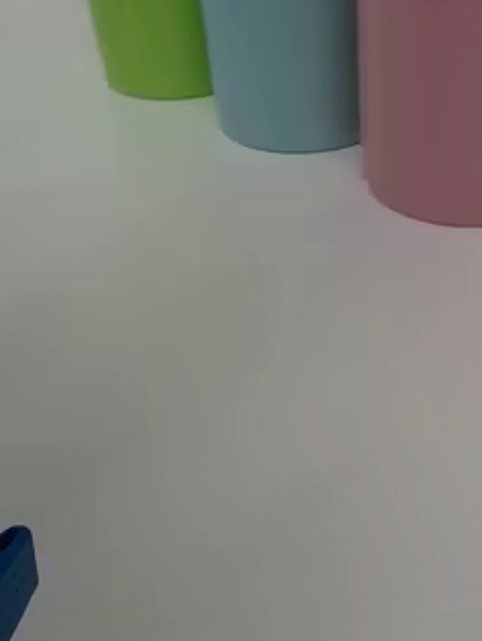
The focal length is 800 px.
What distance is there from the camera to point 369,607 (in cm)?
31.5

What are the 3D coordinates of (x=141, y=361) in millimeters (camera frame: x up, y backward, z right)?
(-22, -448, -54)

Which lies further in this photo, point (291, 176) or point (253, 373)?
point (291, 176)

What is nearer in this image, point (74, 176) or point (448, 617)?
point (448, 617)

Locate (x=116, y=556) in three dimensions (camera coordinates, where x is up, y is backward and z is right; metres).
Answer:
(-0.101, -0.349, -0.052)

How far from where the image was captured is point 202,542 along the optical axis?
0.349 meters

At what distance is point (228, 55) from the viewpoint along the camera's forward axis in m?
0.608

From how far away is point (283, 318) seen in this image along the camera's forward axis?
1.526 feet

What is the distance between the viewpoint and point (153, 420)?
0.411 m

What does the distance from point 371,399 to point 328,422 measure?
2.6cm

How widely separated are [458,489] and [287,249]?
0.713 ft

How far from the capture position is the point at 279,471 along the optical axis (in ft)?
1.232

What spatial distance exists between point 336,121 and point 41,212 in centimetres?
22.9

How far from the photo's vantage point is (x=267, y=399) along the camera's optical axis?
414 mm

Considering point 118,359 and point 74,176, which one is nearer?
point 118,359

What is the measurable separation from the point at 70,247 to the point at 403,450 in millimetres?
278

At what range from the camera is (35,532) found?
1.193 feet

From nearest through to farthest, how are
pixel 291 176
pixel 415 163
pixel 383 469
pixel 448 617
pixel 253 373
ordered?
pixel 448 617, pixel 383 469, pixel 253 373, pixel 415 163, pixel 291 176

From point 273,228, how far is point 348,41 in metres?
0.155

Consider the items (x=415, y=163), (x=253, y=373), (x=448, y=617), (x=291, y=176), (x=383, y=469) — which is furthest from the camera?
(x=291, y=176)

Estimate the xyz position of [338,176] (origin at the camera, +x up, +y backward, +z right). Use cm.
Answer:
(10.8, -59.3, 7.3)

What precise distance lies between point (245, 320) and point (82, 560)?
17.1 centimetres

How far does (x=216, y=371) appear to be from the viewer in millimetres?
435
